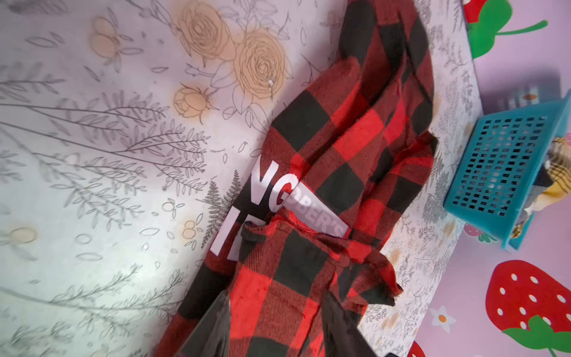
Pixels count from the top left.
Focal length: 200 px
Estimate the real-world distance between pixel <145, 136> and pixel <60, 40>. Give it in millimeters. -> ~49 mm
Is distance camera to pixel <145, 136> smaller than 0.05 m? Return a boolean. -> false
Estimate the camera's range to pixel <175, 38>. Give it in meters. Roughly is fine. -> Somewhere near 0.11 m.
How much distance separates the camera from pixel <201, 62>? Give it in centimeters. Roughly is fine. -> Roughly 12 cm from the viewpoint.
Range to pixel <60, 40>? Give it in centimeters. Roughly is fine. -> Somewhere near 9 cm.
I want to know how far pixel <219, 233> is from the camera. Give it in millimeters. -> The depth is 154 mm.
